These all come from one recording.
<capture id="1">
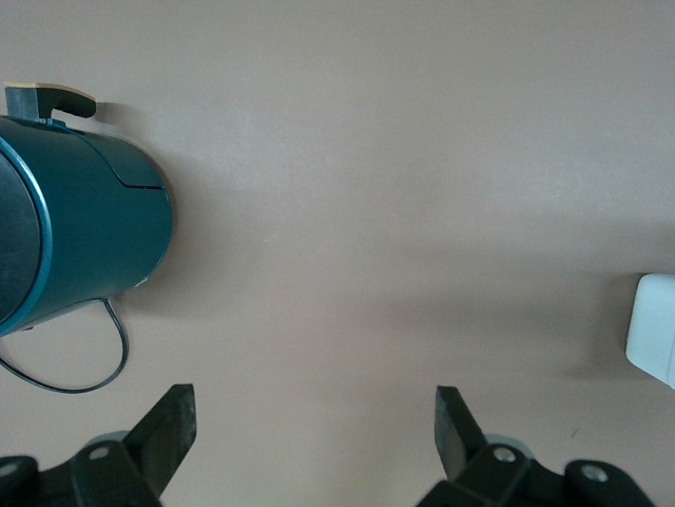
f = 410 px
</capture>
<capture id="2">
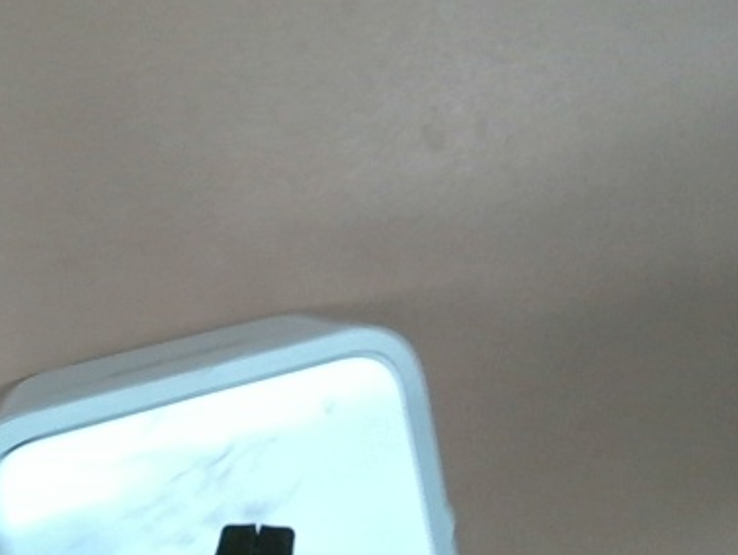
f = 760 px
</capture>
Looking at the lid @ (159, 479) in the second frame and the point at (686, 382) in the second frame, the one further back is the point at (686, 382) in the second frame.
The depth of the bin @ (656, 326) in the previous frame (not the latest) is 55.7 centimeters.
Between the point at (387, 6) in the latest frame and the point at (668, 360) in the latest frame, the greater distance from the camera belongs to the point at (668, 360) in the latest frame.
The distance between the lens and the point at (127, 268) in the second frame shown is 32.7 centimeters.
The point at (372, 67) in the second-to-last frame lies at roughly 57.0 centimeters from the camera.
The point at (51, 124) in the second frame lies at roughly 31.4 centimeters from the camera.
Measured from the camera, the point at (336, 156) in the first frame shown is 58.7 centimeters away.
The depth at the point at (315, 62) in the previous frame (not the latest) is 57.0 centimeters.
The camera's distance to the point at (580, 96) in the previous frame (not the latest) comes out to 57.3 centimeters.
